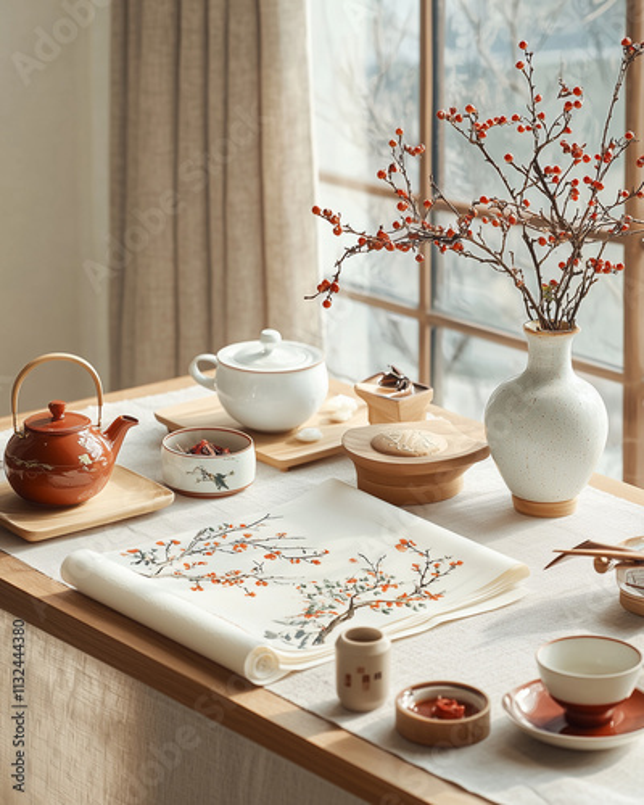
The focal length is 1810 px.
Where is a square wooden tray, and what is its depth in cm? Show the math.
Location: (271, 441)
Endpoints: (155, 416), (366, 424)
Size in pixels = sqrt((366 - 155)^2 + (424 - 416)^2) = 211 px
True size ≈ 26.6 cm
Distance = focal length * true size / size in pixels = 1810 * 26.6 / 211 = 228.2 cm
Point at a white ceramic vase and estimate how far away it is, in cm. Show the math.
Location: (546, 427)
Endpoints: (544, 516), (549, 330)
Size in pixels = sqrt((549 - 544)^2 + (516 - 330)^2) = 186 px
True size ≈ 20.8 cm
Distance = focal length * true size / size in pixels = 1810 * 20.8 / 186 = 202.4 cm
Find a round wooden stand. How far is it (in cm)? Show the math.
Location: (414, 467)
Endpoints: (355, 466), (488, 454)
Size in pixels = sqrt((488 - 355)^2 + (466 - 454)^2) = 134 px
True size ≈ 15.5 cm
Distance = focal length * true size / size in pixels = 1810 * 15.5 / 134 = 209.4 cm
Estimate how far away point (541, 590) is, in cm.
189.7
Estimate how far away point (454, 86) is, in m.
3.005
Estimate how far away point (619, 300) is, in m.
2.815
